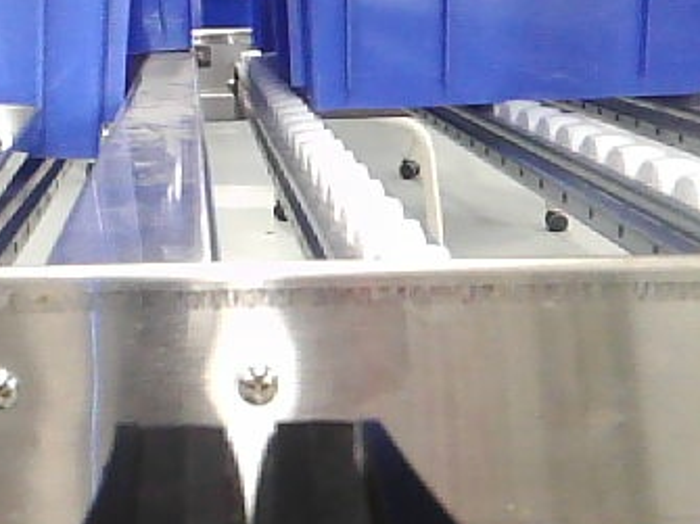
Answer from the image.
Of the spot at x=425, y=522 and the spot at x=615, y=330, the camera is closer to the spot at x=425, y=522.
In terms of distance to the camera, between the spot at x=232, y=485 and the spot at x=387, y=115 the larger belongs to the spot at x=387, y=115.
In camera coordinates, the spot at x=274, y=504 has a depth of 9.7 cm.
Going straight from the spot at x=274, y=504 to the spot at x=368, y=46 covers 62.4 cm.
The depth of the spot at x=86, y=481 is 23.0 cm.
